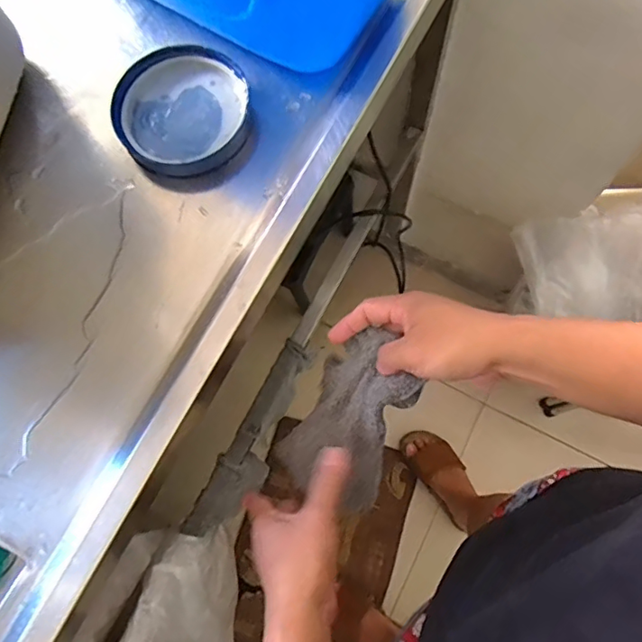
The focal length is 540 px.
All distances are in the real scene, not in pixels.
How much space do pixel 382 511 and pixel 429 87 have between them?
2.905 feet

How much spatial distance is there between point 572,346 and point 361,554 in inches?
38.22

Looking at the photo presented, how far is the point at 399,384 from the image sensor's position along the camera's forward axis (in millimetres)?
446

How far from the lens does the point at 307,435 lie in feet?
1.640

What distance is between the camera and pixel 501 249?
47.10 inches

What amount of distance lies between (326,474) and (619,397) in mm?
218

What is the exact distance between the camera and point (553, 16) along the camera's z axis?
66.2cm

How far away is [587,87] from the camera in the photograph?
0.725m

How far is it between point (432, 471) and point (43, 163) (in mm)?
981

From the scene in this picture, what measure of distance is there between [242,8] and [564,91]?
0.504 metres

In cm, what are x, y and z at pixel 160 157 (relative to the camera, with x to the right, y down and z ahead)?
(-14.1, -14.4, 47.4)

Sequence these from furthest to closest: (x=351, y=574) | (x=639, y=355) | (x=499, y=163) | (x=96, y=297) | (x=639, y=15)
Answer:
(x=351, y=574) > (x=499, y=163) > (x=639, y=15) > (x=96, y=297) > (x=639, y=355)

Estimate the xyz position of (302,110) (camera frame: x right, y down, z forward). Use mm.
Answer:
(-17, -194, 498)

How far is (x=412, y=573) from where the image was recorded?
3.915 feet

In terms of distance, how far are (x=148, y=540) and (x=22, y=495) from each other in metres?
0.372

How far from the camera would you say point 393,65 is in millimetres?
502

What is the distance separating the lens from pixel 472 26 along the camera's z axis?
71.8cm

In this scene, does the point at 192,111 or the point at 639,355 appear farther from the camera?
the point at 192,111

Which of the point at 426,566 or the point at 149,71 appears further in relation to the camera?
the point at 426,566

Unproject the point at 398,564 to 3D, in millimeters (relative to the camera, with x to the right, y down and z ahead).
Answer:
(171, 541, 1199)

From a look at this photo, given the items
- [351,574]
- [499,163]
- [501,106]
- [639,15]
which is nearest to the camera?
[639,15]

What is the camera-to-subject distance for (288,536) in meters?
0.401

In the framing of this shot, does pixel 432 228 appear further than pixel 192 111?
Yes
